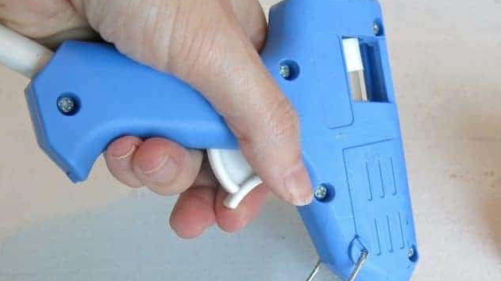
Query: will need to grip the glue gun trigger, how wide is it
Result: approximately 1.1cm
